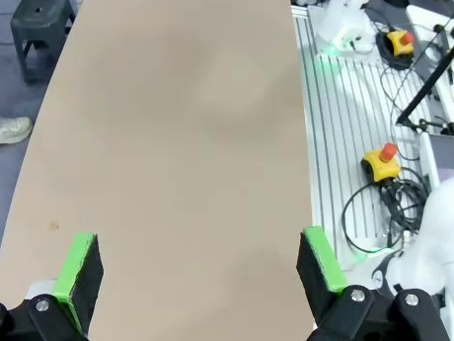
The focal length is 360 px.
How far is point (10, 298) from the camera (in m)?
0.552
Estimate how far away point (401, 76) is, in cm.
108.6
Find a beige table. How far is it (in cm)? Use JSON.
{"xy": [182, 116], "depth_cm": 77.0}
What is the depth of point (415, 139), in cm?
96.4
